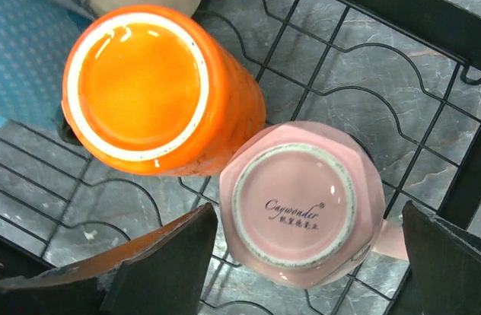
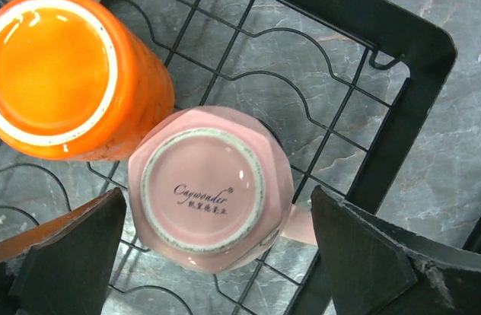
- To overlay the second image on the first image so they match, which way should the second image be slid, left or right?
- Right
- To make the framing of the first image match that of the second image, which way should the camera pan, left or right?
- Right
